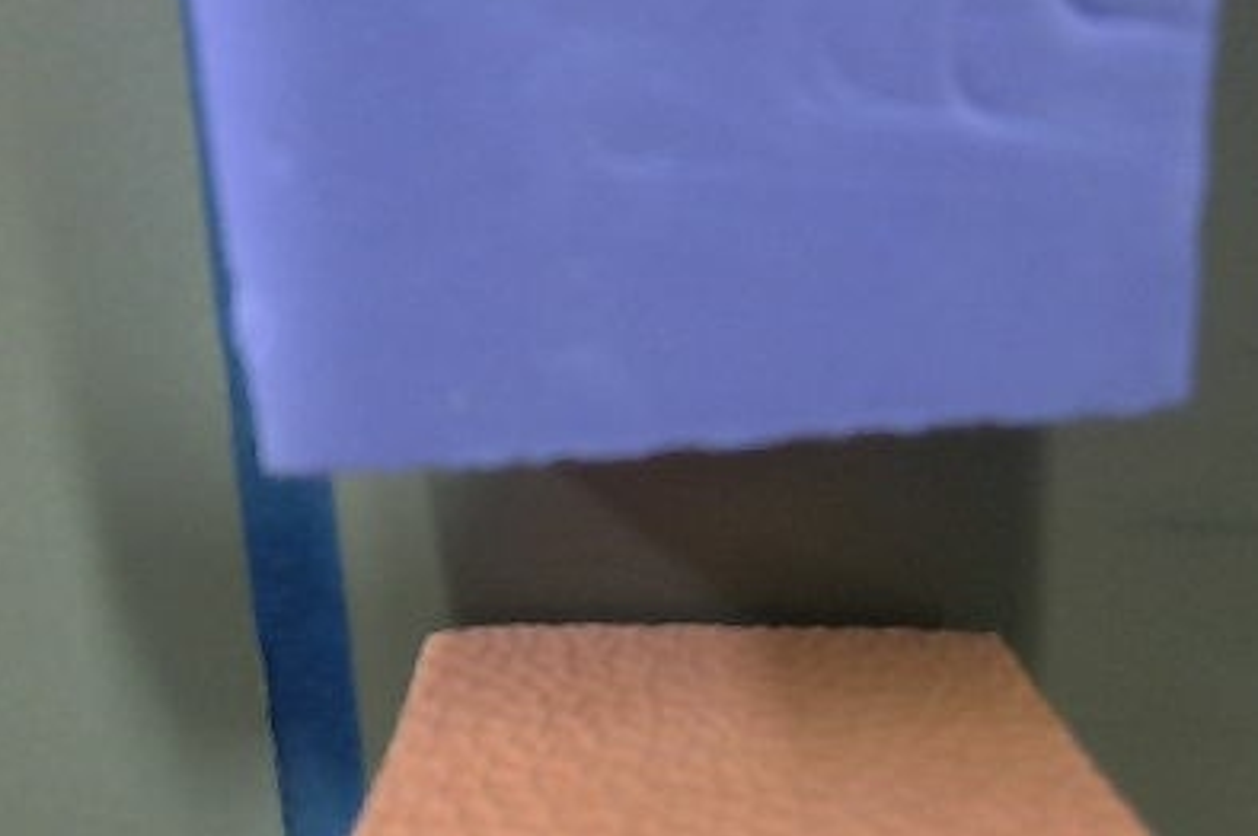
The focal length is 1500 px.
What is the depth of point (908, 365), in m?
0.089
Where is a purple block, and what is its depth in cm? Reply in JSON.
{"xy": [656, 103], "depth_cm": 8.4}
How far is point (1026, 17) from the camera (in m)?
0.084
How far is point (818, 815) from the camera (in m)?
0.108
